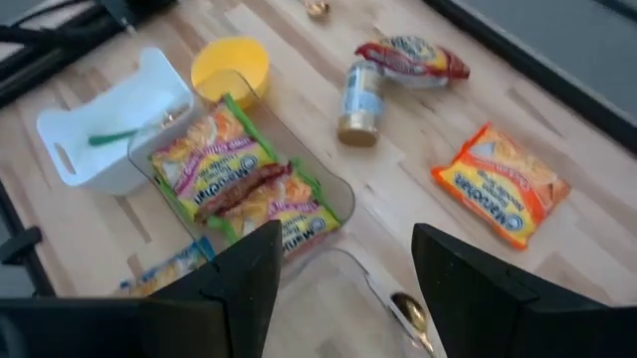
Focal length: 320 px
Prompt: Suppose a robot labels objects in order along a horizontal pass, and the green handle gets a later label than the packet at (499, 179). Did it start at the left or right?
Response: right

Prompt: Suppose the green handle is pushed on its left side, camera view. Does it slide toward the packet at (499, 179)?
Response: yes

